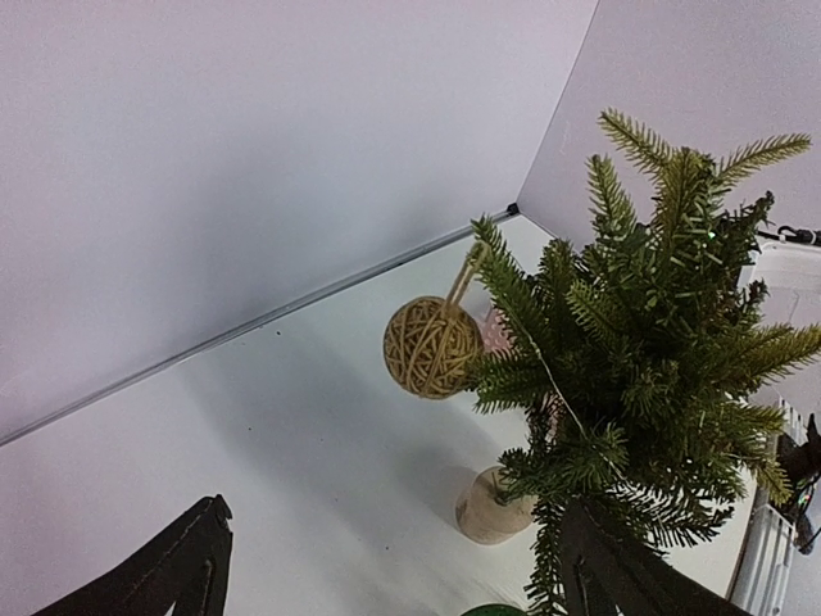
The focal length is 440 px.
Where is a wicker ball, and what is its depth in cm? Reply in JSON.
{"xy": [431, 336], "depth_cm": 21.4}
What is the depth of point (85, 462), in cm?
35.5
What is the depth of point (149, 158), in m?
0.328
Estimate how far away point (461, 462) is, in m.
0.471
